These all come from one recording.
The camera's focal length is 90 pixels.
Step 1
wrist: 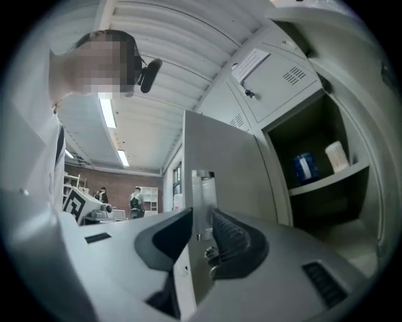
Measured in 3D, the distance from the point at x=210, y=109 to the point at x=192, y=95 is 1.29 meters.
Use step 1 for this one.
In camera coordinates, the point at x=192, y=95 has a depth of 1.53 meters.
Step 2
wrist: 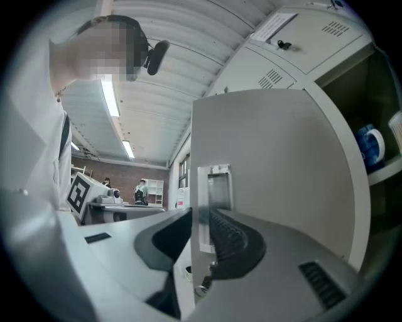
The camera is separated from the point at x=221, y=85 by 0.44 meters.
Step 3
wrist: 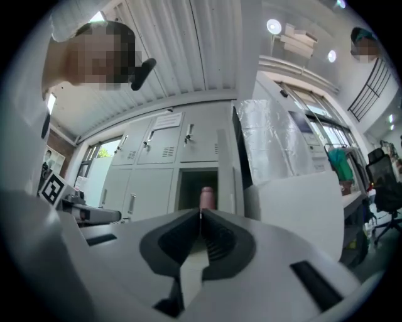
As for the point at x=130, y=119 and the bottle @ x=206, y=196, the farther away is the point at x=130, y=119.
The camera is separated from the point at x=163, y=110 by 1.50 meters.
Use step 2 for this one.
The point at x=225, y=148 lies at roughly 0.12 meters from the camera.
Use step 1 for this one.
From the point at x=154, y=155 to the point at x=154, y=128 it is 1.46 meters.
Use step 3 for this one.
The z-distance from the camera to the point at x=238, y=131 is 0.55 meters.
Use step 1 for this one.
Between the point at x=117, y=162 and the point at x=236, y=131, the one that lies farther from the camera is the point at x=117, y=162.
